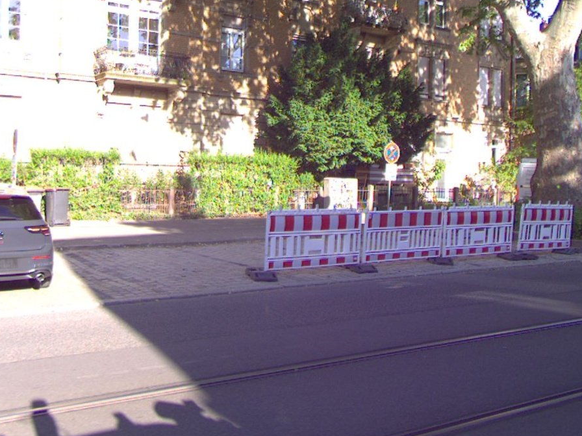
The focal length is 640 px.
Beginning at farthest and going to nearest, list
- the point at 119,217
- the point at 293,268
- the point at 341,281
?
the point at 119,217
the point at 293,268
the point at 341,281

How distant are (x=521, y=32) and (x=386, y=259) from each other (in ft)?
32.3

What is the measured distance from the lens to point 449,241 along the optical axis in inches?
534

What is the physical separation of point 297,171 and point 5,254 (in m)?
20.5

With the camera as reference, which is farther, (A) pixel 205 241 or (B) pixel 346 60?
(B) pixel 346 60

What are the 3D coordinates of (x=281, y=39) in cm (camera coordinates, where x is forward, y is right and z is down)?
(2713, -45, -735)

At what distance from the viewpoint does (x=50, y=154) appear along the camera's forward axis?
17830 millimetres

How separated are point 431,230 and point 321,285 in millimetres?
4135

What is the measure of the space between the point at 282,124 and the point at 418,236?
12597 mm

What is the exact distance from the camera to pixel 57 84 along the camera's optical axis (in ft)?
69.2

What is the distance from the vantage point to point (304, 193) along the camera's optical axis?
950 inches

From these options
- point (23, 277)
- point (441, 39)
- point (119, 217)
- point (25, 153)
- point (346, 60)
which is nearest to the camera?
point (23, 277)

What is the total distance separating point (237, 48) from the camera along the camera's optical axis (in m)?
26.3

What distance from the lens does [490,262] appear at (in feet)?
44.4

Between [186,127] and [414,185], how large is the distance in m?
11.9

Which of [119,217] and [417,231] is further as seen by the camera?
[119,217]

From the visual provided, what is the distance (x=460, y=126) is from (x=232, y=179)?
17305 mm

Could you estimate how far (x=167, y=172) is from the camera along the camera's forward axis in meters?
20.5

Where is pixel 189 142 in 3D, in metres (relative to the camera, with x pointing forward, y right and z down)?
(24.35, -3.94, -2.82)

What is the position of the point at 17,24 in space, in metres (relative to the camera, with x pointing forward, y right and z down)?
(20.30, -9.26, -6.29)

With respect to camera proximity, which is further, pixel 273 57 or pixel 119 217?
pixel 273 57

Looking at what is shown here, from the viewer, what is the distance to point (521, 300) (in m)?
8.82

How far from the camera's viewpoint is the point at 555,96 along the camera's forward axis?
62.1ft
